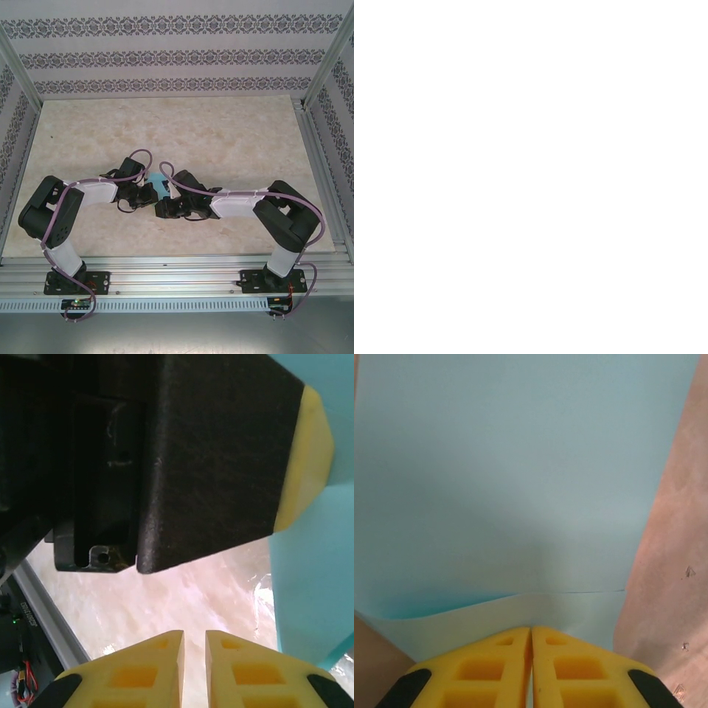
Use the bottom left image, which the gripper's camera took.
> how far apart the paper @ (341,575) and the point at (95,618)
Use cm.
Approximately 18.8 centimetres.
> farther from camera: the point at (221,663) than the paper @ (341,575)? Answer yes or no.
No.
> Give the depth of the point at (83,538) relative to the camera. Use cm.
Estimated at 7.1 centimetres.
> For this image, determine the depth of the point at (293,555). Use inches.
The camera is 4.3 inches from the point at (293,555).
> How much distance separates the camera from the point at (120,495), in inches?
It's 2.7 inches away.
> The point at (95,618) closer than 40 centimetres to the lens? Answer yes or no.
Yes.
